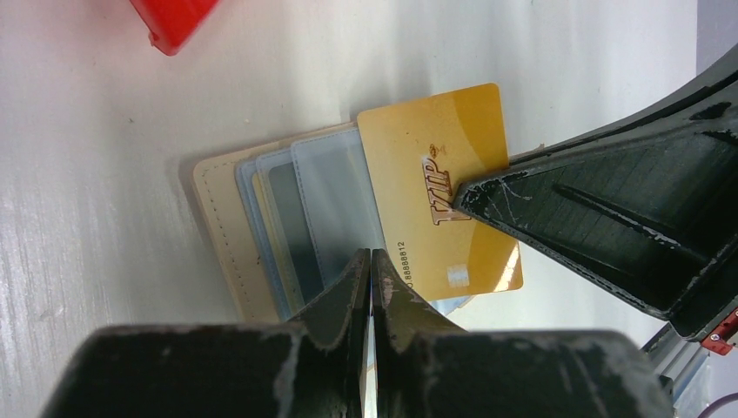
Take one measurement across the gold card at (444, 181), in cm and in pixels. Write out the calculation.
Actual size ≈ 8.3 cm
Endpoints: (426, 98), (470, 294)
Apparent size = √((470 - 426)² + (294 - 98)²) = 201 px
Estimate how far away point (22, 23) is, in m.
0.095
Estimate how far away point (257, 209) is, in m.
0.126
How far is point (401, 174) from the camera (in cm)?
14.6
